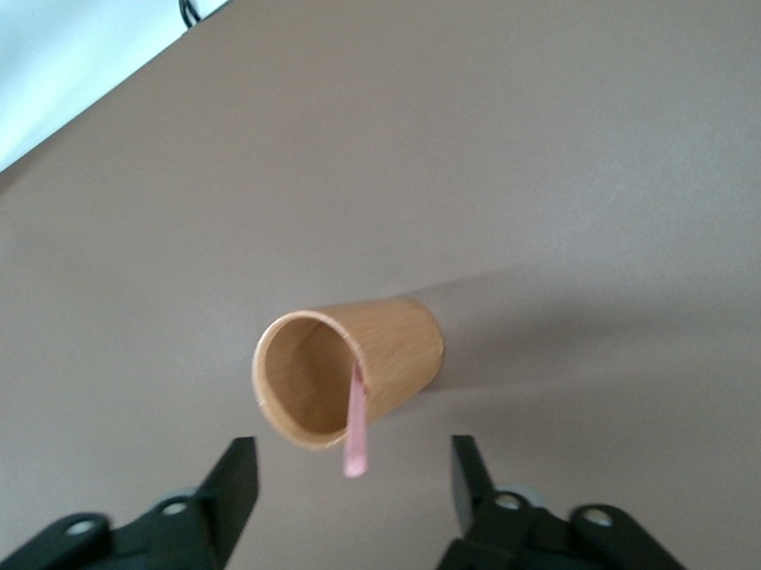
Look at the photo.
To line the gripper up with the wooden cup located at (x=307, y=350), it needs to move 4.3 cm left.
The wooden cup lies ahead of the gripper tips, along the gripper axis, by 17.3 cm.
